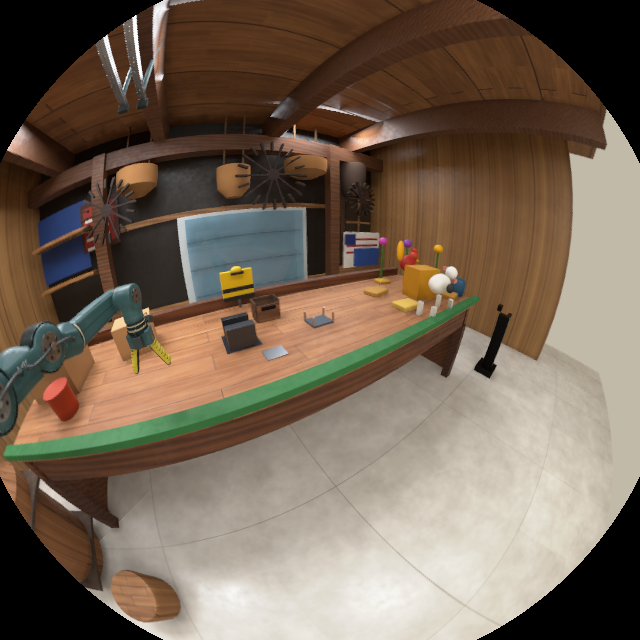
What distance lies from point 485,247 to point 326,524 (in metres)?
3.560

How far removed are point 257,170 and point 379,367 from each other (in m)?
3.224

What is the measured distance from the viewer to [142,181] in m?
1.481

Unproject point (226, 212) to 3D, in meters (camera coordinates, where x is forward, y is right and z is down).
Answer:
(2.304, -1.182, -1.359)

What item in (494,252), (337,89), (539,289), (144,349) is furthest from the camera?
(494,252)

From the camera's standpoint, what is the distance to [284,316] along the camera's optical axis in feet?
4.196

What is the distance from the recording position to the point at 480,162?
6.145ft

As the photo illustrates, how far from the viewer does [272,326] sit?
1160 millimetres

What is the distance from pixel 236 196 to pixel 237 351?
2.349 metres

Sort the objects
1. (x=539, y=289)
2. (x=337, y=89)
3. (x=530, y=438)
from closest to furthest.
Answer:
(x=530, y=438) → (x=337, y=89) → (x=539, y=289)

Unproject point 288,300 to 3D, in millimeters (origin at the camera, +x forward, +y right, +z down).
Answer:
(1531, -227, -140)

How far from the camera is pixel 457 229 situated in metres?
2.639

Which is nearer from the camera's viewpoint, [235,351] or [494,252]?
[235,351]

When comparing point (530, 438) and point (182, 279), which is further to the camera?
point (182, 279)

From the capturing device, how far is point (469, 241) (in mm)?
2532

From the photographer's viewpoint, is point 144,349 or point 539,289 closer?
point 144,349

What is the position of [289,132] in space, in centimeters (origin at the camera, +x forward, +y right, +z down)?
(256.3, -50.2, -308.9)

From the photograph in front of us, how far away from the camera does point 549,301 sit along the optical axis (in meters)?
1.647

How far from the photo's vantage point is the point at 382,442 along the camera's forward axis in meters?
1.335

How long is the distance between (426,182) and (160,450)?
14.118ft

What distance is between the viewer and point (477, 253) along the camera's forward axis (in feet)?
8.127

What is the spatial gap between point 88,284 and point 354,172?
459.9cm

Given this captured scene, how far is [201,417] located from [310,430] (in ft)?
3.649
